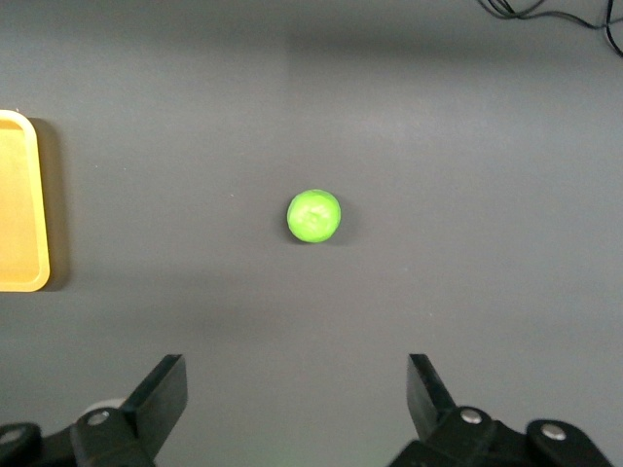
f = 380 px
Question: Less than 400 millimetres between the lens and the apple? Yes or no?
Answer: no

